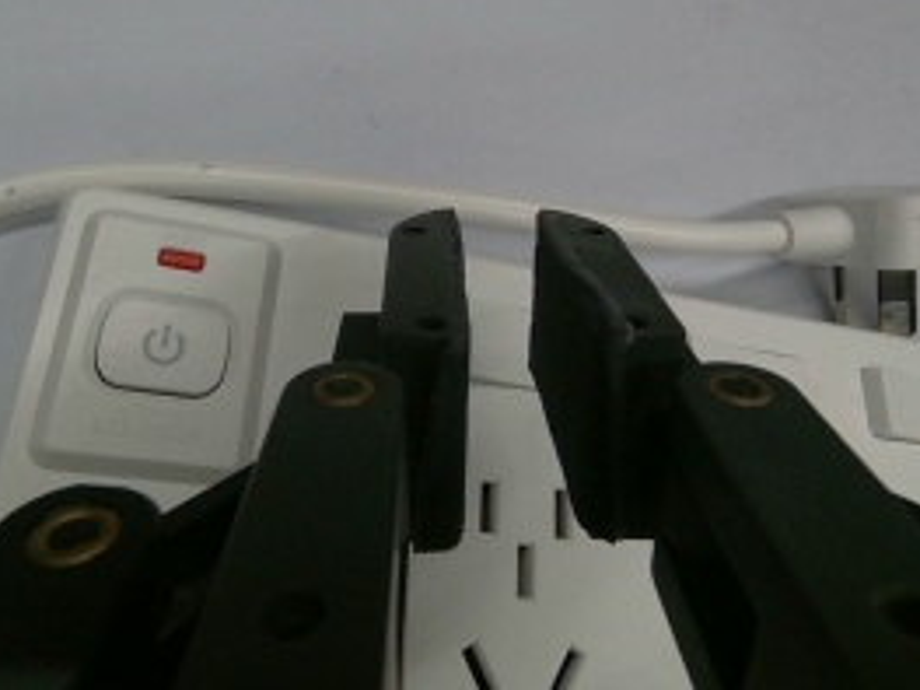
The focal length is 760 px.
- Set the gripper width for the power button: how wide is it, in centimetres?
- ~1.7 cm
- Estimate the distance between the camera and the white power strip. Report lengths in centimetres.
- ~11.4 cm
